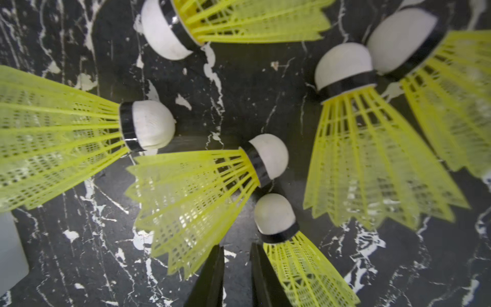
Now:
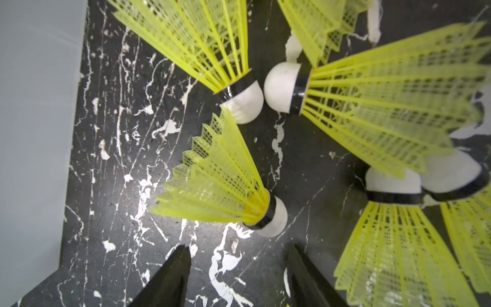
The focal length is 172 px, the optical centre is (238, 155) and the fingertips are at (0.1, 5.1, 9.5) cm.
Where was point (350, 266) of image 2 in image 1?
[324, 186]
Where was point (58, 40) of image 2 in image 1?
out of view
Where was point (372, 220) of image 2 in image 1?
[327, 123]
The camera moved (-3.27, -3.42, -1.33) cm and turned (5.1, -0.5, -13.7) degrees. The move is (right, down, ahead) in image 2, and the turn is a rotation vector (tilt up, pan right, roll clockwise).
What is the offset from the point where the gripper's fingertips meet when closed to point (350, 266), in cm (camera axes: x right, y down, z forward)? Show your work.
In image 1: (324, 186)
Lens distortion: small, but non-square pixels can throw off triangulation
Depth by eye ≈ 10.9 cm
Right of the camera ≈ 7.2 cm
Down from the camera ≈ 6.6 cm
Offset = (right, down, depth) − fingertips = (7.2, 6.6, 10.9) − (0.1, 5.1, 9.5) = (7.1, 1.5, 1.4) cm
Between the fingers? no
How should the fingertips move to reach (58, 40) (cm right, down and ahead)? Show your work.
In image 1: out of view, so can't triangulate
Depth by eye ≈ 10.2 cm
Right of the camera ≈ -10.7 cm
Down from the camera ≈ -6.4 cm
Offset = (right, down, depth) − fingertips = (-10.7, -6.4, 10.2) − (0.1, 5.1, 9.5) = (-10.8, -11.5, 0.7) cm
Between the fingers? no
